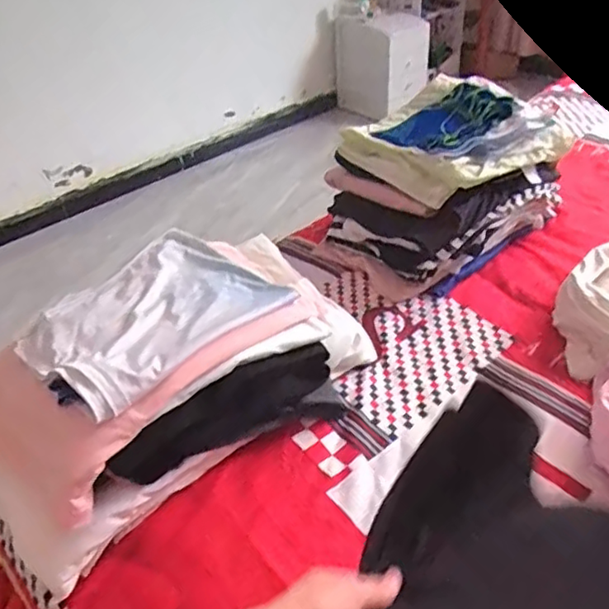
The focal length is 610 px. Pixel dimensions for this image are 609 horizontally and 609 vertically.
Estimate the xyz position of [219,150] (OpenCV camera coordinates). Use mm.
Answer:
(-375, -682, 2709)

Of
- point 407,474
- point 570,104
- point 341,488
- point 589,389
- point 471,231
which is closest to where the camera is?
point 407,474

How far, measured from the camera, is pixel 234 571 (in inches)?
26.39

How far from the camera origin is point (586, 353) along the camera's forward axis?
877 millimetres

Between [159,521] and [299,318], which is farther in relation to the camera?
[299,318]

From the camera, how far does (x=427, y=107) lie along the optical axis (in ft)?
3.68

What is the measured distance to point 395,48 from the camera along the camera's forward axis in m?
2.56

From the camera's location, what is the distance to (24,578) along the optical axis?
2.291 feet

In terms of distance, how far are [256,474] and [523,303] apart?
1.701ft

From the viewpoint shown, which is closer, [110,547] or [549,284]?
[110,547]

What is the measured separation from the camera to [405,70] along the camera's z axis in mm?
2639

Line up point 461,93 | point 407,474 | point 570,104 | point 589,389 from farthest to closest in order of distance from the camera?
point 570,104
point 461,93
point 589,389
point 407,474

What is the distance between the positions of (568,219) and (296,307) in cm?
70.8

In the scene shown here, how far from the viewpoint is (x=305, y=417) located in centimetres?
79.1

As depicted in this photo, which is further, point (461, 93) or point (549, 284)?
point (461, 93)

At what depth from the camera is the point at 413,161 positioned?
972mm

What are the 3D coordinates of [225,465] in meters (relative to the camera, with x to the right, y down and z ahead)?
(-0.097, 0.197, 0.749)

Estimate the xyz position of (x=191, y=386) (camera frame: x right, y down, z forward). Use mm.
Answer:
(-124, 90, 673)

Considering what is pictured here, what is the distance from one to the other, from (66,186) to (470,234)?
1.86 metres

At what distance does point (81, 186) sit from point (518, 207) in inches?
72.92

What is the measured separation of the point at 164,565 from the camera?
675 mm

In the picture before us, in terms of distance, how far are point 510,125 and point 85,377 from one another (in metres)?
0.80

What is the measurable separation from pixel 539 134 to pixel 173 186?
1763mm
